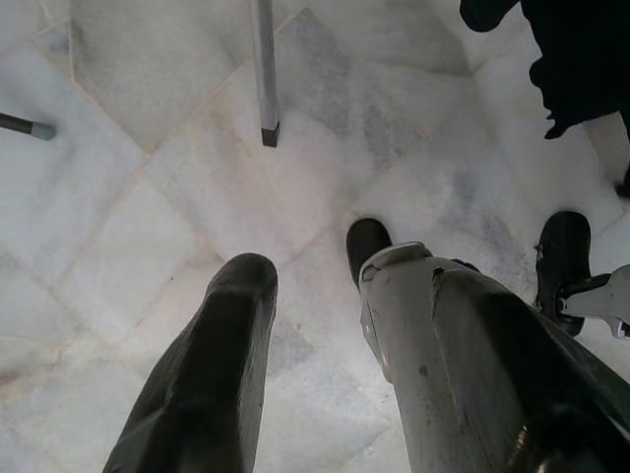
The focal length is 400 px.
[request] What's the camera depth reading for the spot at (34, 253), in metres?
[reply] ~0.662 metres.
[request] The spot at (397, 235) closer than 0.4 metres to the lens? Answer yes or no.
[reply] No.
[request] How far is the spot at (324, 233) from where the picture was taken, in metres?
[reply] ~0.631 metres.
